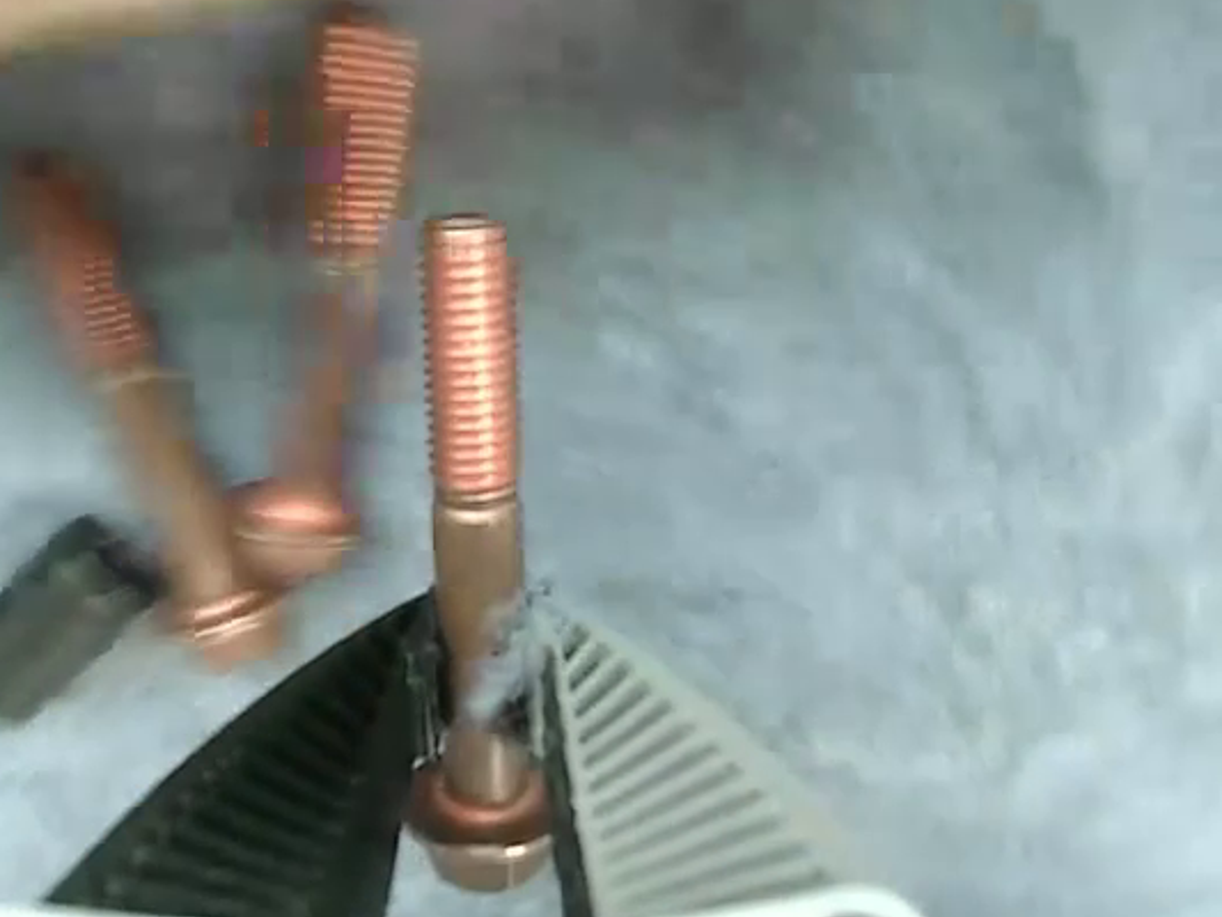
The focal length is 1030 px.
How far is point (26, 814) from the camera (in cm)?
18.5
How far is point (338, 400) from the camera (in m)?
0.146
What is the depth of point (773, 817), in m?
0.088
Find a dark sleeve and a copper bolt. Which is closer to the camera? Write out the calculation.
Dark sleeve: pixel (53, 613), depth ≈ 15.1 cm
Copper bolt: pixel (468, 386), depth ≈ 10.9 cm
Depths: 10.9 < 15.1
Closer: copper bolt
